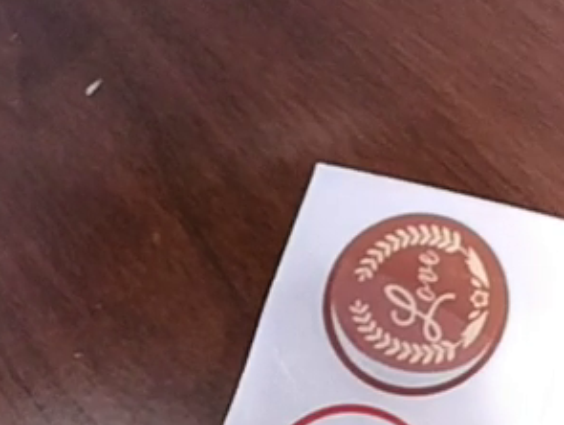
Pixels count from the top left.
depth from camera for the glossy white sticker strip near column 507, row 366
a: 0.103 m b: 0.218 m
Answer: a
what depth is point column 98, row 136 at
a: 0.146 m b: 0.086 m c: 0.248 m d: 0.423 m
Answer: a
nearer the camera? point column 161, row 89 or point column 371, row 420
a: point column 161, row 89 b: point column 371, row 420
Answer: b
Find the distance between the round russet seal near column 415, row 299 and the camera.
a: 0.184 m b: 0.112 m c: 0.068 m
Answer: b
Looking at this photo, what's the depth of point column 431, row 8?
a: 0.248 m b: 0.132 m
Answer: b
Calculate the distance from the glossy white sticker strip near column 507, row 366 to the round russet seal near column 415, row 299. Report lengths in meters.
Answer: 0.020 m.
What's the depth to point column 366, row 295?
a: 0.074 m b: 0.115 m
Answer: b
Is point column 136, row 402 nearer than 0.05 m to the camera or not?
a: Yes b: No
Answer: b
